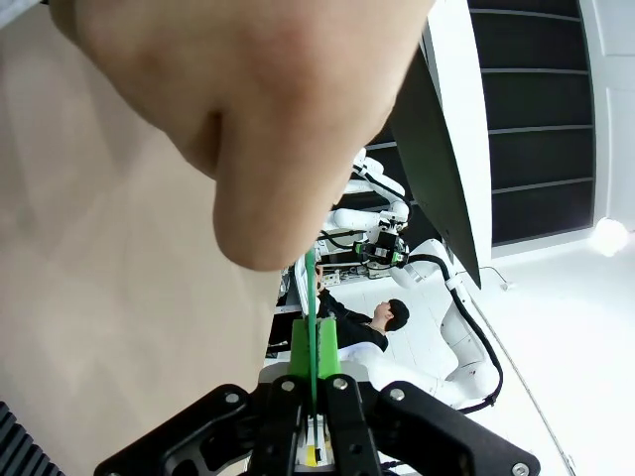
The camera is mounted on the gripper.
[request] How much distance separates the camera from the spot at column 55, row 291? Reply in plain English.
[reply] That's 0.6 feet.
[request] Distance to the spot at column 517, row 250 exceeds distance to the spot at column 63, row 373 by how much? Reply in plain English.
[reply] My estimate is 15.9 feet.
[request] Pick the farther one: the spot at column 496, row 272 or the spot at column 294, row 20. Reply in plain English.
[reply] The spot at column 496, row 272 is deeper.
